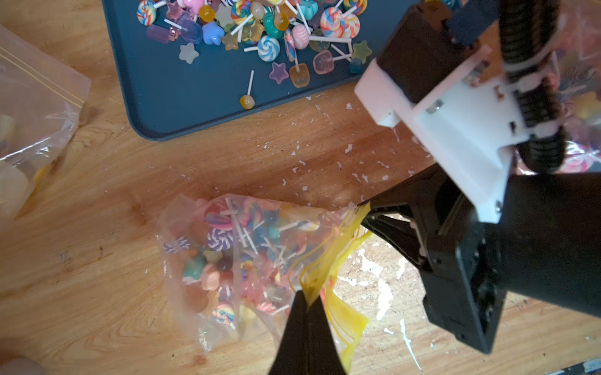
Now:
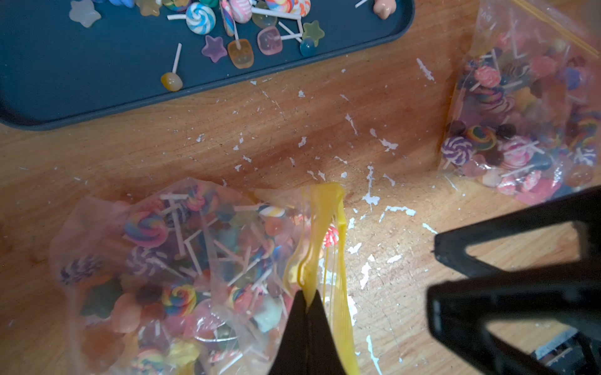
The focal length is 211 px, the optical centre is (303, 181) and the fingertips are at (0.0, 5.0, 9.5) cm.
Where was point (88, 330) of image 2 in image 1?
[186, 286]
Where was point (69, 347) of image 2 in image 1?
[174, 296]
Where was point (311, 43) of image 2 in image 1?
[359, 61]
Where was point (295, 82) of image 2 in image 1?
[344, 96]
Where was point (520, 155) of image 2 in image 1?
[576, 164]
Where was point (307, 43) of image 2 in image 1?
[356, 62]
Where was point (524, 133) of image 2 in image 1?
[583, 141]
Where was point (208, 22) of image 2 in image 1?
[274, 51]
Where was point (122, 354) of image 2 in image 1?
[207, 305]
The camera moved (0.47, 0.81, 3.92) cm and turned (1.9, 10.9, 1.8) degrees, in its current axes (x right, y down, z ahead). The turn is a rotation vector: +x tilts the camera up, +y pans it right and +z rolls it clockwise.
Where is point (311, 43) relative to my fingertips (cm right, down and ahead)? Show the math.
In image 1: (359, 61)
Lens distortion: small
With the camera's turn undone = (359, 61) rotated by (-1.9, -10.9, -1.8) degrees = (314, 72)
Disparity in y = 72 - 43 = 29 px
Pixels from centre = 72 - 181 = -109 px
Depth = (focal length × move down - pixels from centre × move ahead) / disparity = (211 × 0.81 - (-109) × 3.92) / 29 = (170.91 - (-427.28)) / 29 = 598.19 / 29 = 20.6 cm
Right of the camera ≈ 0.7 cm
Down from the camera ≈ -12.6 cm
From the fingertips = (right, down, depth) - fingertips = (0.7, -12.6, 20.6) - (0.0, 5.0, 9.5) = (0.7, -17.6, 11.1) cm
Between the fingers? no
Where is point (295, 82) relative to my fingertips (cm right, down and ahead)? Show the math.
In image 1: (344, 96)
Lens distortion: small
With the camera's turn undone = (344, 96) rotated by (-1.9, -10.9, -1.8) degrees = (301, 105)
Disparity in y = 105 - 82 = 23 px
Pixels from centre = 105 - 181 = -76 px
Depth = (focal length × move down - pixels from centre × move ahead) / disparity = (211 × 0.81 - (-76) × 3.92) / 23 = (170.91 - (-297.92)) / 23 = 468.83 / 23 = 20.4 cm
Right of the camera ≈ -0.8 cm
Down from the camera ≈ -8.9 cm
From the fingertips = (right, down, depth) - fingertips = (-0.8, -8.9, 20.4) - (0.0, 5.0, 9.5) = (-0.8, -13.9, 10.9) cm
Between the fingers? no
